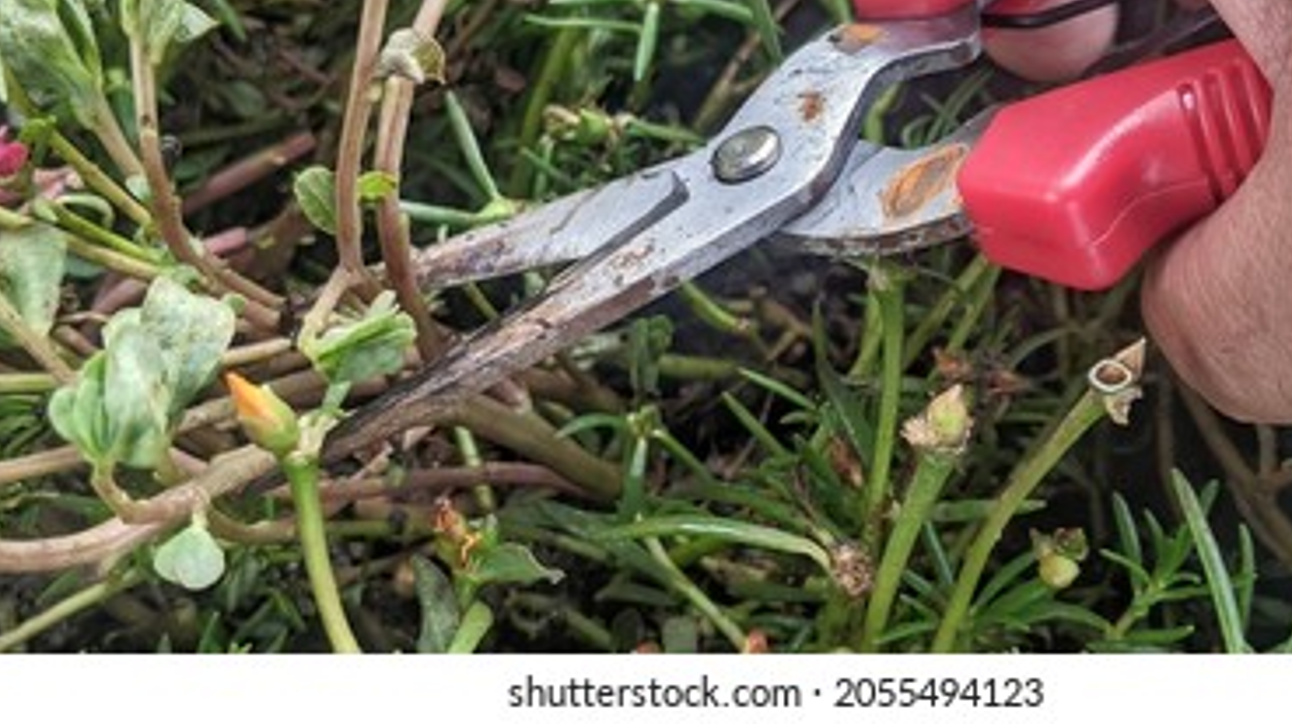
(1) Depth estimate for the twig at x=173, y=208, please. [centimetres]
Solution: 39.5 centimeters.
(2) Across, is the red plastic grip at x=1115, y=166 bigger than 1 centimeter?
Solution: Yes.
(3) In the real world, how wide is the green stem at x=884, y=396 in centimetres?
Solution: 0.3 centimeters.
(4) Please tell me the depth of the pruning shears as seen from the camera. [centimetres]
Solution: 41.4 centimeters.
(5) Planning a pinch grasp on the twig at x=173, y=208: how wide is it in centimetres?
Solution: 0.3 centimeters.
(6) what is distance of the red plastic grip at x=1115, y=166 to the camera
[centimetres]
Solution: 39.7 centimeters.
